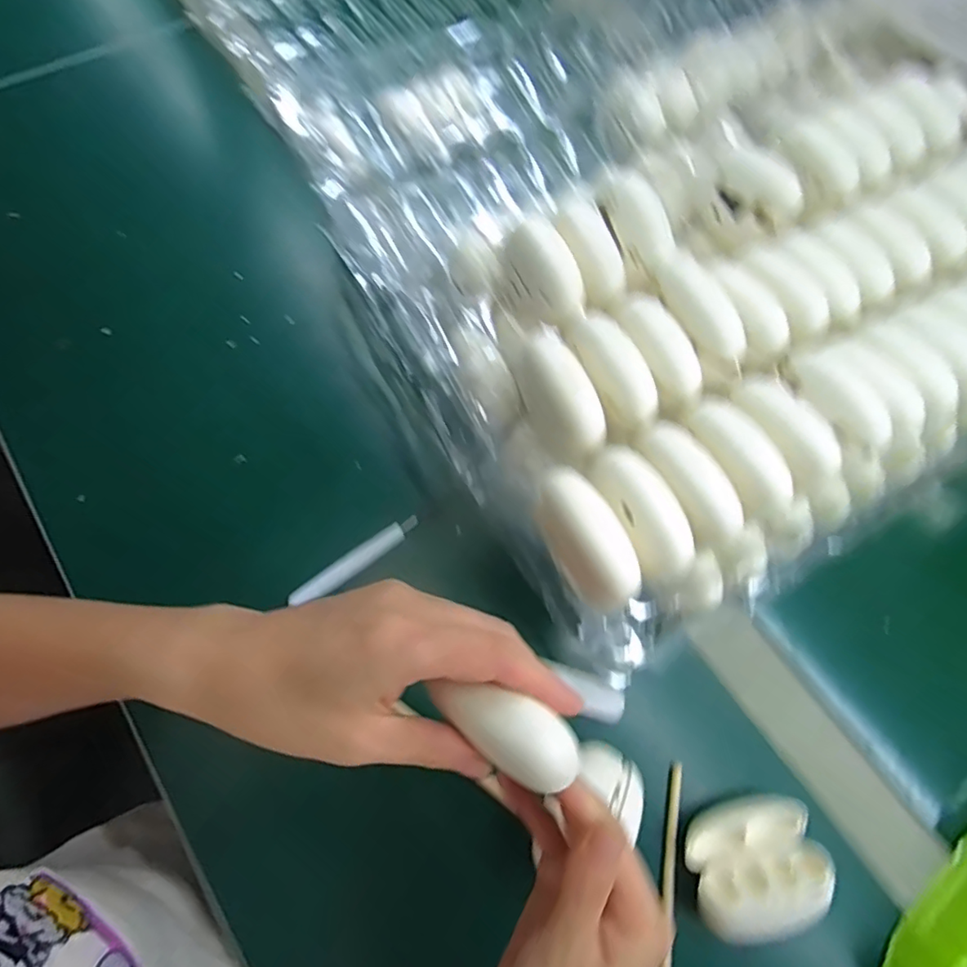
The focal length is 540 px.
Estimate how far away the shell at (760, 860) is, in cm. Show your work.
Endpoints: (685, 866), (834, 866)
True size ~ 7.9 cm
Size in pixels = 834 - 685 = 149 px
Depth = focal length * true size / size in pixels = 540 * 7.9 / 149 = 28.6 cm
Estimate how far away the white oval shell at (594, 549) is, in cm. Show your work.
Endpoints: (545, 474), (625, 606)
True size ~ 7.4 cm
Size in pixels = sqrt((625 - 545)**2 + (606 - 474)**2) = 154 px
Depth = focal length * true size / size in pixels = 540 * 7.4 / 154 = 25.9 cm
